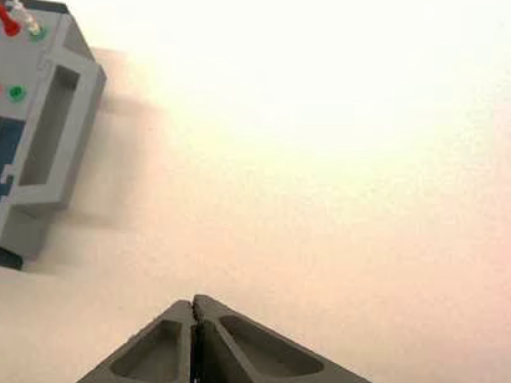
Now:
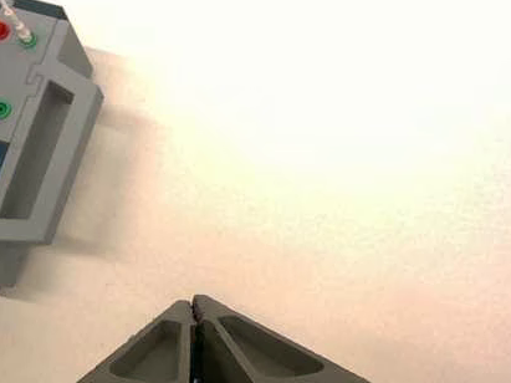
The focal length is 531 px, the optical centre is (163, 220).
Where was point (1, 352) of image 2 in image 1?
[28, 323]
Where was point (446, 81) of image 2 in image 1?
[417, 44]
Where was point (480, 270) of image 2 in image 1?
[468, 208]
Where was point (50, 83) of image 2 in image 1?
[58, 67]
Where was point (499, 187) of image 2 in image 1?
[476, 132]
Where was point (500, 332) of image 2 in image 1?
[493, 263]
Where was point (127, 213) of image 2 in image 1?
[135, 187]
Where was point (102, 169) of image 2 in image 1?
[110, 151]
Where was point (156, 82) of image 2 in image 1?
[153, 71]
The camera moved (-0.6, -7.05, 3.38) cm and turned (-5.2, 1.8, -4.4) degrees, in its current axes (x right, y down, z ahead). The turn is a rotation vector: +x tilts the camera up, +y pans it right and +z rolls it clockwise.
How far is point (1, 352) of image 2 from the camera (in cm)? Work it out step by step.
In image 1: (28, 323)
Lens distortion: small
With the camera's turn undone = (28, 323) rotated by (5.2, -1.8, 4.4) degrees = (6, 263)
Disparity in y = 263 - 352 = -89 px
Pixels from centre = 263 - 220 = 43 px
Depth = (focal length × move down - pixels from centre × move ahead) / disparity = (531 × (-7.05) - 43 × 3.38) / (-89) = (-3743.55 - 145.34) / (-89) = -3888.89 / (-89) = 43.7 cm
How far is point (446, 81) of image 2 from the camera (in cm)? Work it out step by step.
In image 1: (417, 44)
Lens distortion: small
With the camera's turn undone = (417, 44) rotated by (5.2, -1.8, 4.4) degrees = (420, 12)
Disparity in y = 12 - 81 = -69 px
Pixels from centre = 12 - 220 = -208 px
Depth = (focal length × move down - pixels from centre × move ahead) / disparity = (531 × (-7.05) - (-208) × 3.38) / (-69) = (-3743.55 - (-703.04)) / (-69) = -3040.51 / (-69) = 44.1 cm
